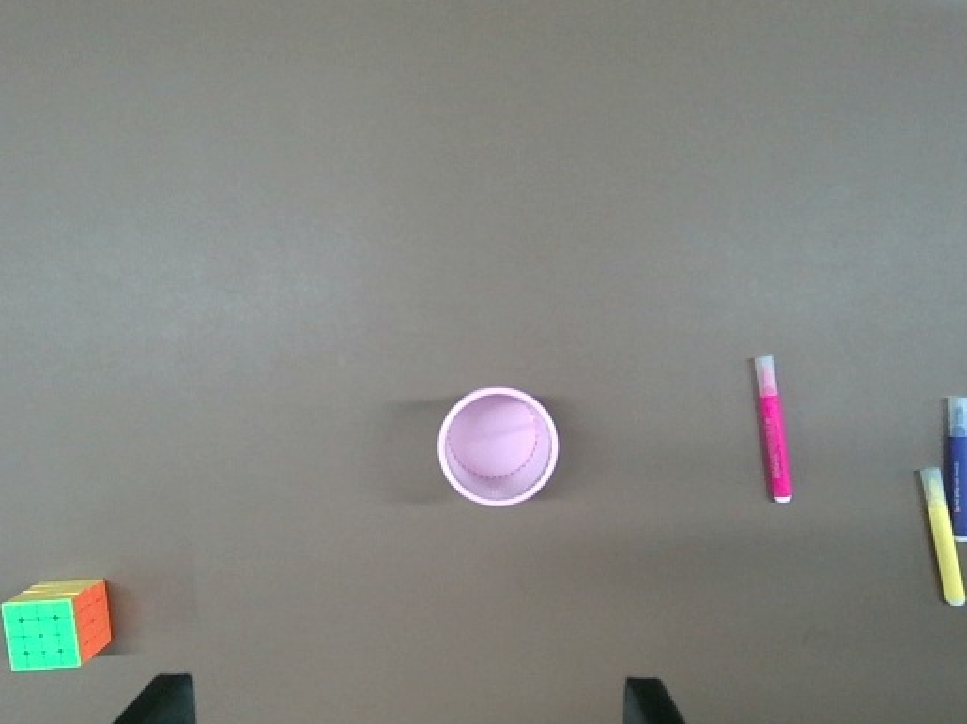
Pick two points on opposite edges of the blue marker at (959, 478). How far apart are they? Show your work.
Actual size ≈ 13.0 cm
Edge pixels: (959, 396), (959, 541)
Size in the image = 541 − 396 = 145 px
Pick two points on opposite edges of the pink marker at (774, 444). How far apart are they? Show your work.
Actual size ≈ 13.0 cm
Edge pixels: (764, 356), (782, 501)
Size in the image = √((782 − 764)² + (501 − 356)²) = 146 px
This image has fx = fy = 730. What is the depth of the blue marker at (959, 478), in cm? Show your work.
Distance = focal length × actual size / size in the image = 730 × 13.0 / 145 = 65.4 cm
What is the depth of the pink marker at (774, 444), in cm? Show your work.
Distance = focal length × actual size / size in the image = 730 × 13.0 / 146 = 65.0 cm
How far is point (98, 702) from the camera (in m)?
0.676
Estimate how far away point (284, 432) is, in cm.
64.5
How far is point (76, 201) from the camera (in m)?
0.620
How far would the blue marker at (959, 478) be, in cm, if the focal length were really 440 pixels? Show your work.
Distance = focal length × actual size / size in the image = 440 × 13.0 / 145 = 39.4 cm
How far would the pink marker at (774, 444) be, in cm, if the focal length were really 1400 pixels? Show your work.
Distance = focal length × actual size / size in the image = 1400 × 13.0 / 146 = 124.7 cm
